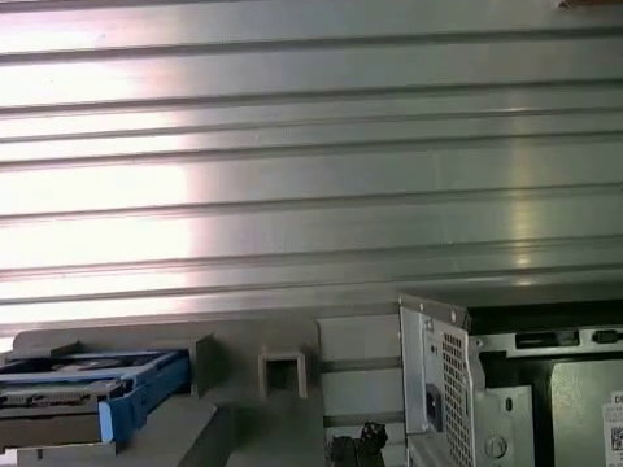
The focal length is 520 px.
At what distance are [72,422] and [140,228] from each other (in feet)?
0.604

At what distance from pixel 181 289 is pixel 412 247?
0.171 metres

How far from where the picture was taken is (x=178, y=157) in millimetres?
381

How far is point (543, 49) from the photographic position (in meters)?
0.387

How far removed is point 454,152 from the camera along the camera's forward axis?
381 mm

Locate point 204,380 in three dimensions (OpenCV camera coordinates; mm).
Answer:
(-71, 98, 339)

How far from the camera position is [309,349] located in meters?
0.365

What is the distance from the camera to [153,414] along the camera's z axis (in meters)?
0.358

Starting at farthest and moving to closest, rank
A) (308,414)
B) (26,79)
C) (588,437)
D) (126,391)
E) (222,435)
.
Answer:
(26,79) → (308,414) → (222,435) → (126,391) → (588,437)

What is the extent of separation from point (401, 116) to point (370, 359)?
7.13 inches

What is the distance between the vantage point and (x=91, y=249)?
37.6 cm

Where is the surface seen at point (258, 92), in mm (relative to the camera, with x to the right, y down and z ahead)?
(-39, -103, 384)

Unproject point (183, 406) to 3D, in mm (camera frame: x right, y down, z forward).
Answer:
(-90, 123, 359)

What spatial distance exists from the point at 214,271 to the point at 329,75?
0.167 metres

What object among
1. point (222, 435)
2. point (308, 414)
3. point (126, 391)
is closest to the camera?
point (126, 391)

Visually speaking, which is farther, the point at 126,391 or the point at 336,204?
the point at 336,204

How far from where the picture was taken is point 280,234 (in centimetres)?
37.6

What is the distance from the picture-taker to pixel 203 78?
1.261 ft

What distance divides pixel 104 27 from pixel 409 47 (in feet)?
0.743

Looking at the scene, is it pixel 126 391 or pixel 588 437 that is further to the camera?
pixel 126 391

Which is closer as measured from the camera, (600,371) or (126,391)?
(600,371)

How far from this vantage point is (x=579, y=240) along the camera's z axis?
1.235 feet

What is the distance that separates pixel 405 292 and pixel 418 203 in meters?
0.067
